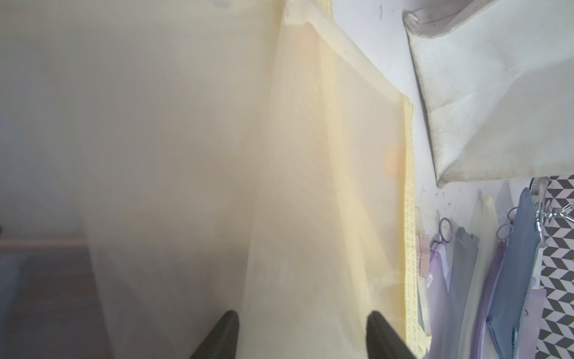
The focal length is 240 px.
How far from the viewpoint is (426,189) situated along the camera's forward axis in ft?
0.789

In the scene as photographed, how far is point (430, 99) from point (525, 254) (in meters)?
0.343

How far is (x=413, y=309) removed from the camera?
0.624ft

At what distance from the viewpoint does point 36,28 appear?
78 mm

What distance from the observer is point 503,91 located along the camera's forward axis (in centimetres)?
20.0

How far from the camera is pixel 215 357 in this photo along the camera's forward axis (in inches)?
2.60

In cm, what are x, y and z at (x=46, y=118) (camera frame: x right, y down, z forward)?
(-8.0, -1.9, 8.0)

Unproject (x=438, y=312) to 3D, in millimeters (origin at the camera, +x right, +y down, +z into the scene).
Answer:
(158, 130, 246)

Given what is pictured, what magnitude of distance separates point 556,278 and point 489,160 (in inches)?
26.96

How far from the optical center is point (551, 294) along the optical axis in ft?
1.975

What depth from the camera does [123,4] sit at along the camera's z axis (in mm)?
90

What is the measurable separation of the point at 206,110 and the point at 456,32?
20.7cm

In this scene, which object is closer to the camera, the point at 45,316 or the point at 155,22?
the point at 45,316

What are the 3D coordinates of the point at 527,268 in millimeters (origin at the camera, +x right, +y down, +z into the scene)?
(390, 135, 381)

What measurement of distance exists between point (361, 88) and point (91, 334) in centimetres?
18.9

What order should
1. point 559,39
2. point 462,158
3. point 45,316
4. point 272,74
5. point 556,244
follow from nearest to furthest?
1. point 45,316
2. point 272,74
3. point 559,39
4. point 462,158
5. point 556,244

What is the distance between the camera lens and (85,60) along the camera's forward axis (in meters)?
0.084

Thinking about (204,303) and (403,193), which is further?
(403,193)

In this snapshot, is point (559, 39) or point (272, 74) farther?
point (559, 39)

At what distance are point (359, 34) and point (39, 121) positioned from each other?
0.611 feet

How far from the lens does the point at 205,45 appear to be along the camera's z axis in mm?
105

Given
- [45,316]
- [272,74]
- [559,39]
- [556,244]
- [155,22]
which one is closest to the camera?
[45,316]

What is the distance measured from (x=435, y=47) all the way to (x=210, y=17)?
0.622ft
